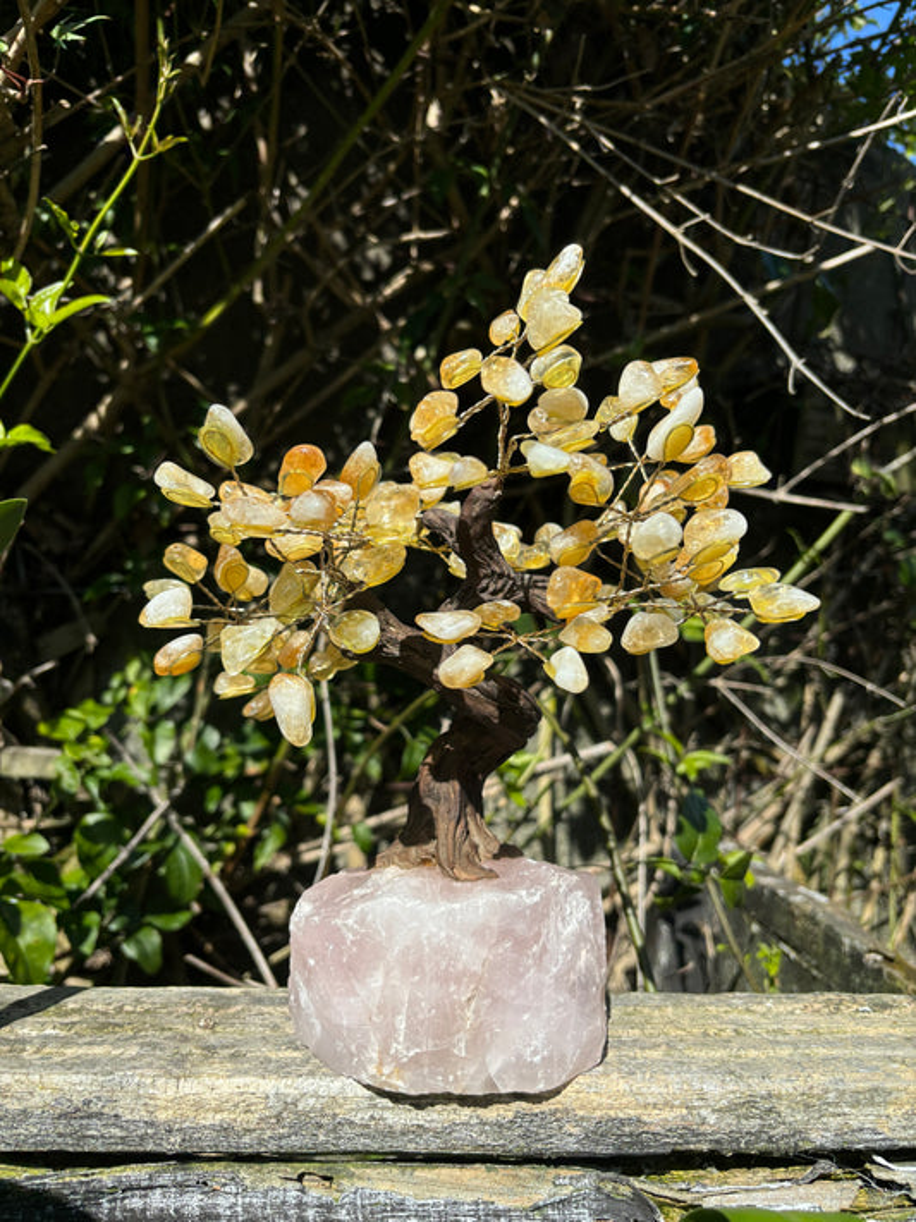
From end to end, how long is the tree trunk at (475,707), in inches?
6.0 in.
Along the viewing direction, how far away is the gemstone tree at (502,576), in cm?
54.7 cm.
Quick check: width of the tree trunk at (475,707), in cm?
7.0 cm.
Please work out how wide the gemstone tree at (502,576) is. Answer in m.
0.230 m.
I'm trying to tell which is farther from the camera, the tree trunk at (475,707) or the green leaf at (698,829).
The green leaf.
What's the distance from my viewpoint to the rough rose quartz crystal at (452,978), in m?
0.518 m.
